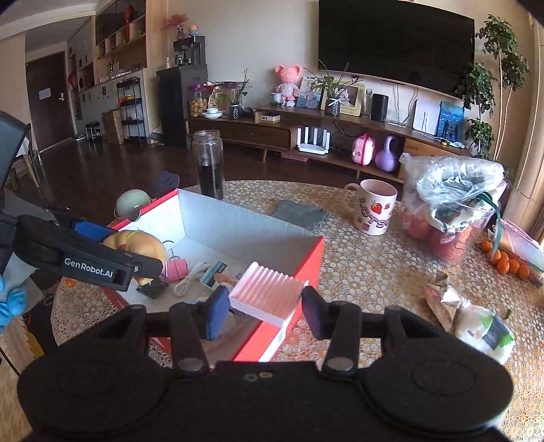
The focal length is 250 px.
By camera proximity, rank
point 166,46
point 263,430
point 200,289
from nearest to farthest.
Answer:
point 263,430 < point 200,289 < point 166,46

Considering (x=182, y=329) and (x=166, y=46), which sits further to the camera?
(x=166, y=46)

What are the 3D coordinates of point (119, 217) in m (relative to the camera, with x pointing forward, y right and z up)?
(0.465, -0.307, 0.030)

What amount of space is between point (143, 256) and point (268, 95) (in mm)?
2244

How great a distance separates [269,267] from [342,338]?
1.083 feet

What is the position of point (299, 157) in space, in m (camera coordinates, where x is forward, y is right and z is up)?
(2.100, 0.277, 0.640)

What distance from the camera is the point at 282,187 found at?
668mm

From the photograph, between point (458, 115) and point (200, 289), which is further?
point (458, 115)

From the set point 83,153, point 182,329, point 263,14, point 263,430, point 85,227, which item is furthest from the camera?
point 83,153

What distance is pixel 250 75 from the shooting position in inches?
80.19

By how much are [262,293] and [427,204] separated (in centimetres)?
41.7

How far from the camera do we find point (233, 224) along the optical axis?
1.302 feet

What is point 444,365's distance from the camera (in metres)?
0.047

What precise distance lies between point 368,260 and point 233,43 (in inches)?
95.70

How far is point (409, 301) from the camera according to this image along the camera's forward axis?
1.160 ft

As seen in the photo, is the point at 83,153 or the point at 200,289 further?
the point at 83,153

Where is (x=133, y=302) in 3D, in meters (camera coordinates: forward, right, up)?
(0.349, -0.208, -0.110)

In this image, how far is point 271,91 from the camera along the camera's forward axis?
6.645 ft

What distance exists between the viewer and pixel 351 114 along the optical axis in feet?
5.637

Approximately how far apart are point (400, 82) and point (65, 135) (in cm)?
544.2

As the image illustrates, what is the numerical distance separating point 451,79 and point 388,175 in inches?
35.54

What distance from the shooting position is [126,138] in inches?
114.16

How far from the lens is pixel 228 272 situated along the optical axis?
15.73 inches
